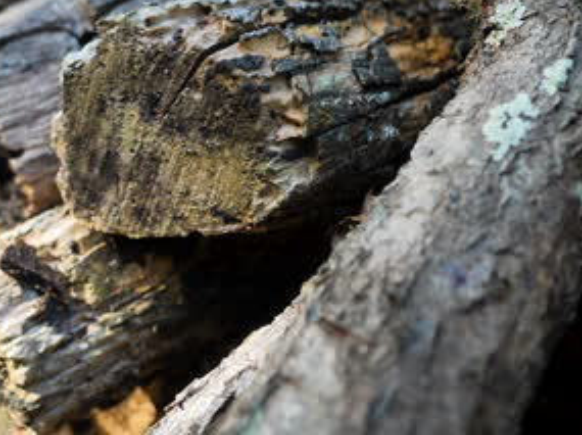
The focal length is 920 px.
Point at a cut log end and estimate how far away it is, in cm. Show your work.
Pixel: (256, 103)
Opposite edges: (64, 164), (472, 29)
Apparent span = sqrt((472 - 64)**2 + (164 - 29)**2) = 430 px
Physical span ~ 20.5 cm
Distance from the camera = focal length * physical span / apparent span = 920 * 20.5 / 430 = 43.9 cm
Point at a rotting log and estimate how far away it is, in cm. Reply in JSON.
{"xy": [62, 21], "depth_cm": 57.4}
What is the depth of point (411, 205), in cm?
36.5
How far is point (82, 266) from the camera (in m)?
0.477
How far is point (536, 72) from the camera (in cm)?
39.0
